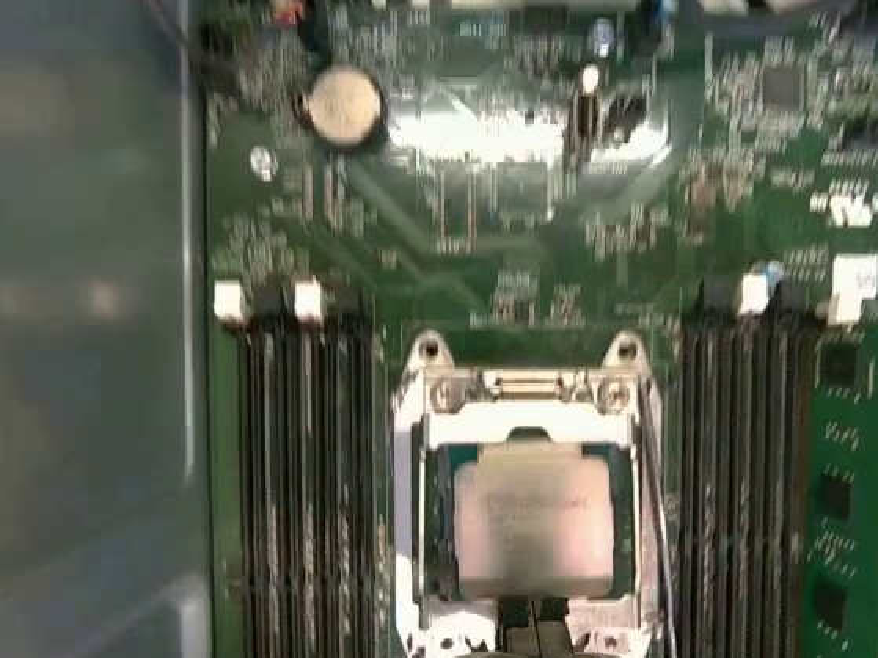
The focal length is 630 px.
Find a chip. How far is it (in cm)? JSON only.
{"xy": [779, 80], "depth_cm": 17.5}
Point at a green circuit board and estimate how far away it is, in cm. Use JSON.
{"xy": [465, 230], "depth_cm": 17.5}
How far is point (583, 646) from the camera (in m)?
0.177
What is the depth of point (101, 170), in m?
0.130
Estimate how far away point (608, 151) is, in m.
0.175
